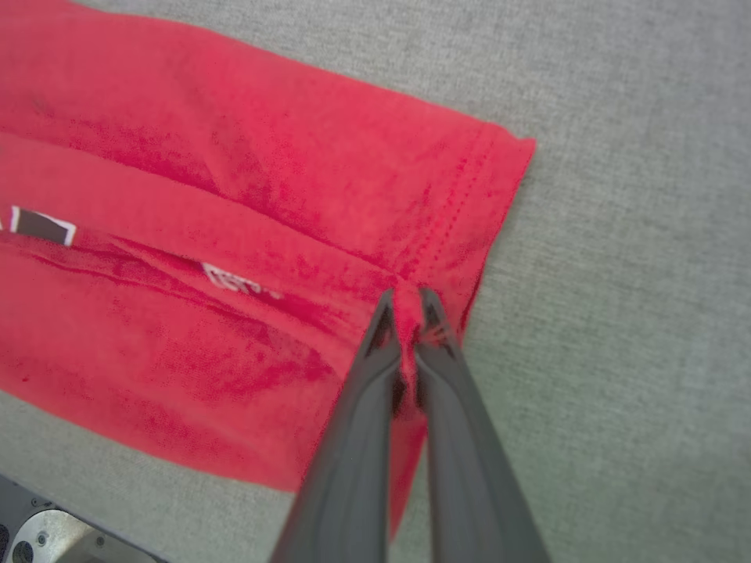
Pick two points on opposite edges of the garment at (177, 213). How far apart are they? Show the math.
Real size ≈ 14.4 cm
Endpoints: (105, 435), (234, 41)
Apparent size = √((234 - 105)² + (435 - 41)²) = 415 px
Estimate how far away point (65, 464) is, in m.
0.142
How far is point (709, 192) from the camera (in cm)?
11.6
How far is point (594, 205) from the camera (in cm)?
11.9
